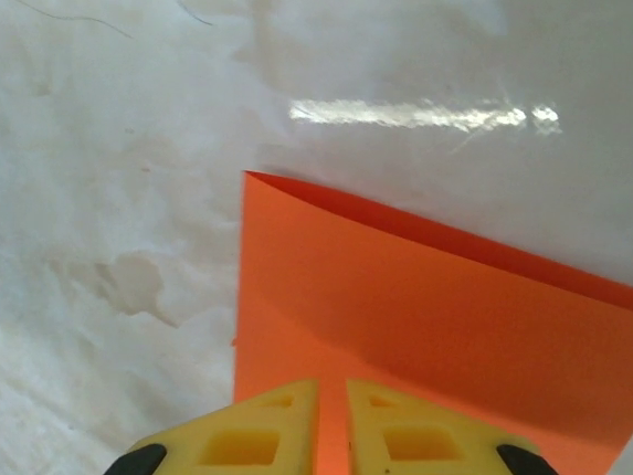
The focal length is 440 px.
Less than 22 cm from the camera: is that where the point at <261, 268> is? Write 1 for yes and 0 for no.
1

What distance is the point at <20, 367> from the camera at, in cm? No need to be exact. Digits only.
25

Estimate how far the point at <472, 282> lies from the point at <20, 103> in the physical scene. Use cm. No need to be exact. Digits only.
17

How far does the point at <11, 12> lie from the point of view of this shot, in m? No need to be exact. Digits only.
0.15

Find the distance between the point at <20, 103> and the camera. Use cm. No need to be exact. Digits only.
16

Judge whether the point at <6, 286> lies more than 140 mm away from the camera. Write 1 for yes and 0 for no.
1

